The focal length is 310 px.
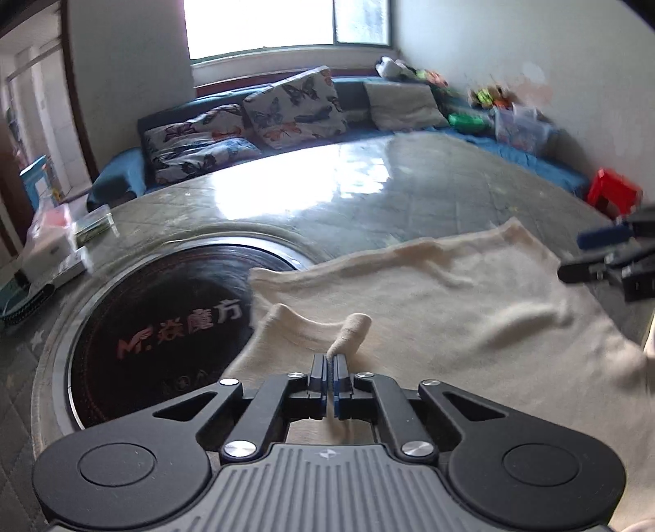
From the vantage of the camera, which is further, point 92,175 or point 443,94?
point 443,94

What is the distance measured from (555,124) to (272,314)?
7.662ft

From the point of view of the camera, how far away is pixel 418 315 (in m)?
0.21

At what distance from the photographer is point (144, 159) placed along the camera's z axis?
1.41 m

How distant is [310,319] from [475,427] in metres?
0.16

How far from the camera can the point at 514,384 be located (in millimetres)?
161

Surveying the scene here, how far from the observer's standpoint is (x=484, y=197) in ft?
1.20

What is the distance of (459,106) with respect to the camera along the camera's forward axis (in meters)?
1.97

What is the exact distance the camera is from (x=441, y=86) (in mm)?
2080

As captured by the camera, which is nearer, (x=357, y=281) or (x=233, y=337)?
(x=233, y=337)

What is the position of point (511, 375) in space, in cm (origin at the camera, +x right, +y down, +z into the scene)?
(11.9, 5.8, 16.6)

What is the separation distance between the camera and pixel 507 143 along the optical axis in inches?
65.20

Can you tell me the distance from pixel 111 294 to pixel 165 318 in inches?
3.63

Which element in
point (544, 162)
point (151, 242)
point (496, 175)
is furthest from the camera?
point (544, 162)

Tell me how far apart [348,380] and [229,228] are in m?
0.27

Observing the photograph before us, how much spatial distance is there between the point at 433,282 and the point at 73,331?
1.121 ft

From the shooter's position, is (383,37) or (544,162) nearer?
(544,162)

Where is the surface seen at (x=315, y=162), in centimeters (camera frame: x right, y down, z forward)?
(-2.4, -20.8, 47.5)

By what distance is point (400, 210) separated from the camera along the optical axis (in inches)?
13.30

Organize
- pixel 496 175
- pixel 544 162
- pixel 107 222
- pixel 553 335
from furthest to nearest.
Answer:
pixel 544 162 > pixel 496 175 > pixel 107 222 > pixel 553 335

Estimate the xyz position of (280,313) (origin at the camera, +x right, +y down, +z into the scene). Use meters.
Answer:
(-0.032, 0.017, 0.199)

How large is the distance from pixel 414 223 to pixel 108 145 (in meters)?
2.09

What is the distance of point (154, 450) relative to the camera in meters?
0.05
